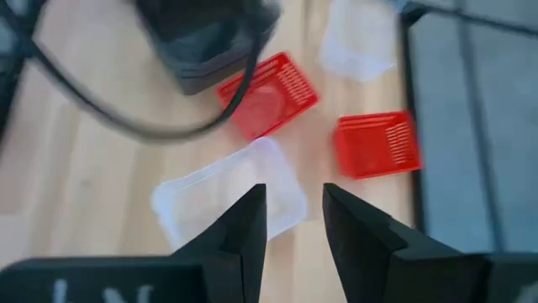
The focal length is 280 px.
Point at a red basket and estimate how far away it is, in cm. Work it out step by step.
Position in the image: (374, 141)
Edge pixels: (336, 150), (414, 138)
Apparent size = √((414 − 336)² + (150 − 138)²) = 79 px
Real size ≈ 15.8 cm
Depth = focal length × real size / apparent size = 280 × 15.8 / 79 = 56.0 cm
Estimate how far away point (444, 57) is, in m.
1.816
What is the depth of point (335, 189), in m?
0.096
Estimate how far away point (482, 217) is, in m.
1.634
